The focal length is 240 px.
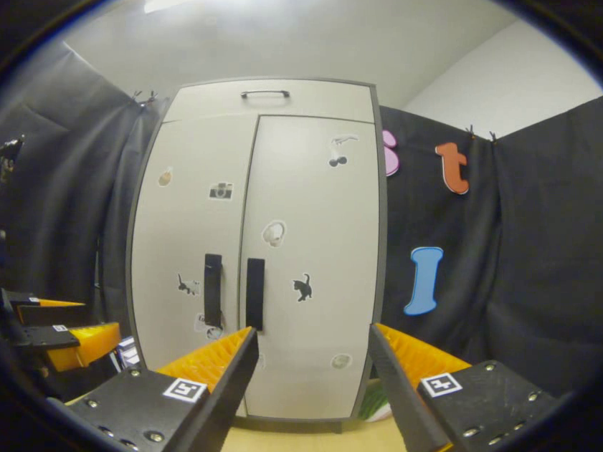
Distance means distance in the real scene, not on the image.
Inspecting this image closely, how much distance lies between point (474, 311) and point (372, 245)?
34.38 inches

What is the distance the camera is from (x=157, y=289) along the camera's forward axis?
393 mm

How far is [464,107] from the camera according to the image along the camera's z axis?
1162 millimetres

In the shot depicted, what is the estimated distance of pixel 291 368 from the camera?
371mm

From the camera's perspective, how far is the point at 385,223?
0.422m

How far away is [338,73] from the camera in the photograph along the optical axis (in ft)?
5.690

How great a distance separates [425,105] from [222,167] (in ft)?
7.114

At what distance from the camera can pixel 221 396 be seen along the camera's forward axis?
0.216 feet

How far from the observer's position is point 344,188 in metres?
0.425

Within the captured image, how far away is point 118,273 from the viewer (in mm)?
738

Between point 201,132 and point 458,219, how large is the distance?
39.53 inches

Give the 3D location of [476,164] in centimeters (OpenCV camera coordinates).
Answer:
(86.0, -35.9, 86.2)

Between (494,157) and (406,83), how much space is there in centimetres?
147.6

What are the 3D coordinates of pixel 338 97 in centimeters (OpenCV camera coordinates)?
(8.9, -36.5, 48.5)

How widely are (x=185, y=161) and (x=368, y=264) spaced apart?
0.440 meters

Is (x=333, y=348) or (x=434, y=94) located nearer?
(x=333, y=348)

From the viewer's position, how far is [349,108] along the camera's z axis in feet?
1.565

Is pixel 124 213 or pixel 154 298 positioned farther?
pixel 124 213

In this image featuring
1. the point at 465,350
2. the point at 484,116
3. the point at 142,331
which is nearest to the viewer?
the point at 142,331

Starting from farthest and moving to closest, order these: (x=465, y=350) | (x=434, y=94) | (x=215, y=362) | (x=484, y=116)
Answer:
(x=434, y=94) → (x=484, y=116) → (x=465, y=350) → (x=215, y=362)

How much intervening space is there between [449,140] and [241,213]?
41.33 inches

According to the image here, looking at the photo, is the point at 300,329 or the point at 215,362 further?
the point at 300,329

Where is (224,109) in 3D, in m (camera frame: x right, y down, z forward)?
(-0.184, -0.314, 0.463)
